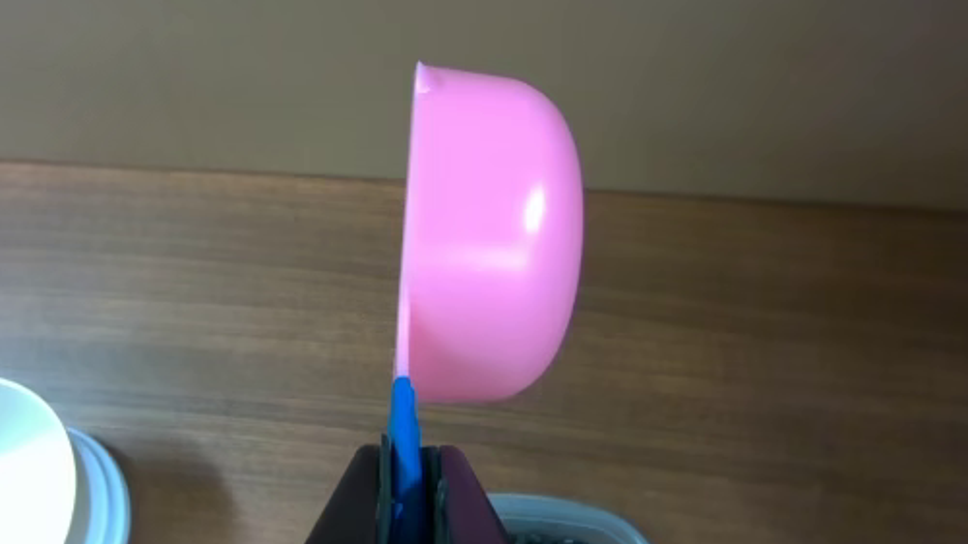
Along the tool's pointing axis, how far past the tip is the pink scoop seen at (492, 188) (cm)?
3.2 cm.
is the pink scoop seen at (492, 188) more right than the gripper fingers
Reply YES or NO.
YES.
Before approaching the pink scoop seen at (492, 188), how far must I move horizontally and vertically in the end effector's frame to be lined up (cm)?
Right by 1.4 cm / up by 3.5 cm.
